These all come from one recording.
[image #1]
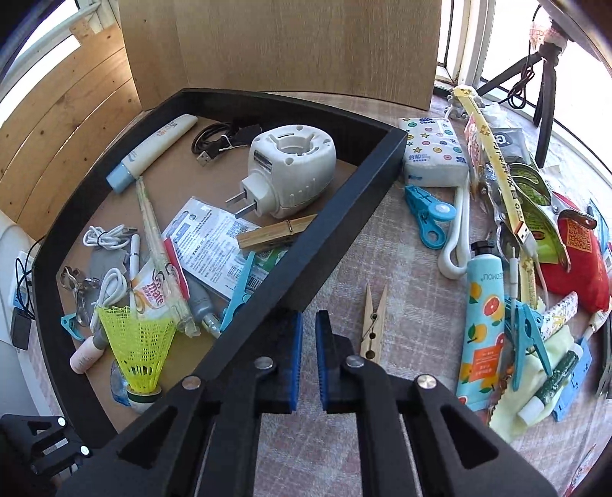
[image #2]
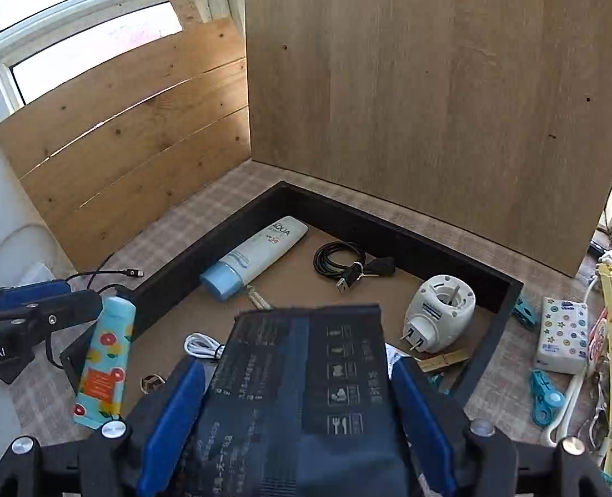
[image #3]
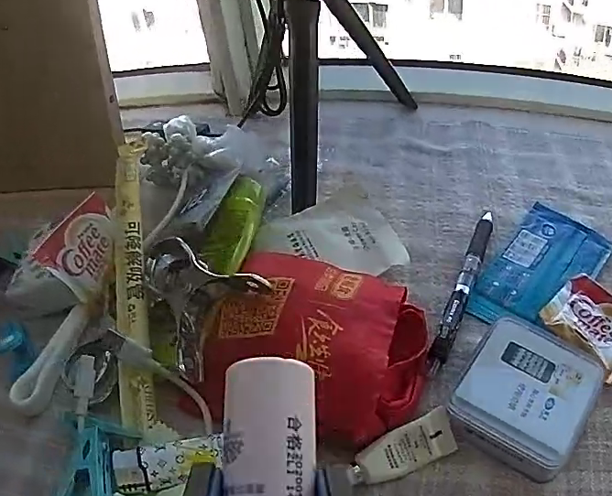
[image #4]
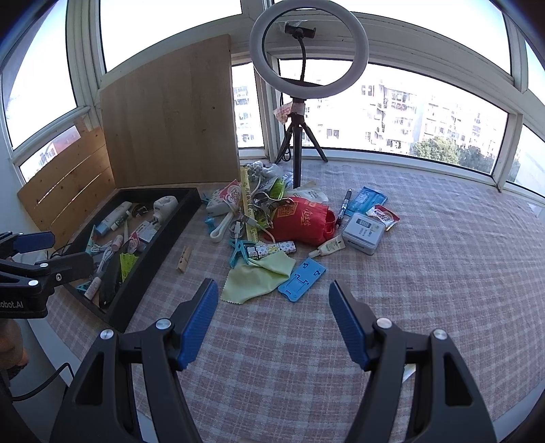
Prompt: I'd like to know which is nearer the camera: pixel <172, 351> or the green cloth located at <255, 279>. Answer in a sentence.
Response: From the camera's viewpoint, the closer of pixel <172, 351> and the green cloth located at <255, 279> is pixel <172, 351>.

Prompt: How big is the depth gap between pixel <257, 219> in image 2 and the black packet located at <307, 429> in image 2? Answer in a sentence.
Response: The offset in depth of pixel <257, 219> in image 2 relative to the black packet located at <307, 429> in image 2 is 0.331 metres.

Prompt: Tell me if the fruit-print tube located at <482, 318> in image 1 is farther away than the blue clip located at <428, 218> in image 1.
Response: no

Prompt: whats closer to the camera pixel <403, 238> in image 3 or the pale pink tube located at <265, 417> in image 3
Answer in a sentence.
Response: Weighing pixel <403, 238> in image 3 against the pale pink tube located at <265, 417> in image 3 for camera distance, the nearer is the pale pink tube located at <265, 417> in image 3.

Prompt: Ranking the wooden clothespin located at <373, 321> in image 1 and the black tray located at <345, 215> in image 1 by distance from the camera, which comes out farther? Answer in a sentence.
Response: Of the wooden clothespin located at <373, 321> in image 1 and the black tray located at <345, 215> in image 1, the one sitting further away is the wooden clothespin.

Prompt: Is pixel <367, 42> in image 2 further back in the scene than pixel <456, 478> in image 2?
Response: yes

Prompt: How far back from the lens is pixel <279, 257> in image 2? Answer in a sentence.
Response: Pixel <279, 257> in image 2 appears at a camera distance of 0.393 metres.

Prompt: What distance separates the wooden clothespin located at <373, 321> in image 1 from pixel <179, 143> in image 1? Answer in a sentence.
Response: A string stretched from the wooden clothespin located at <373, 321> in image 1 to pixel <179, 143> in image 1 would measure 0.293 metres.

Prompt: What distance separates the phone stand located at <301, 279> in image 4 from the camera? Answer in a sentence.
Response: From the lens, the phone stand located at <301, 279> in image 4 is about 0.311 metres away.

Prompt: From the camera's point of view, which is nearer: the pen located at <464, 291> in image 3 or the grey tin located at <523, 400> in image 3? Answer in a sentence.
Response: Measured from the camera, the closer of the pen located at <464, 291> in image 3 and the grey tin located at <523, 400> in image 3 is the grey tin.

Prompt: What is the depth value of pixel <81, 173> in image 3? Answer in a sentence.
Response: Relative to the camera, pixel <81, 173> in image 3 sits at a depth of 0.450 metres.

